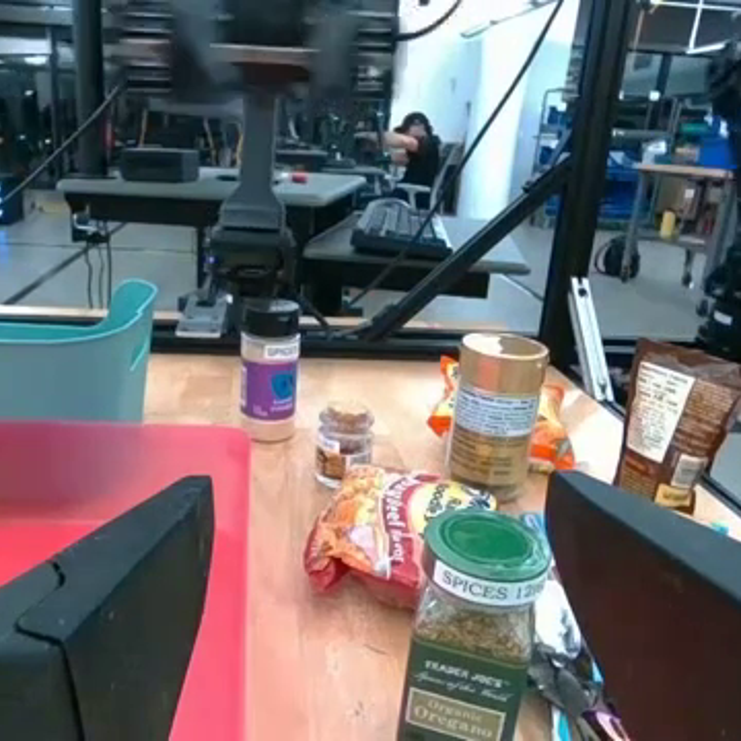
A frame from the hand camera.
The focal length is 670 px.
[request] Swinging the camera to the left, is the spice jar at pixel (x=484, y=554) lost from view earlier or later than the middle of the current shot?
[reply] earlier
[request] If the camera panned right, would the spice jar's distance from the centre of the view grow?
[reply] no
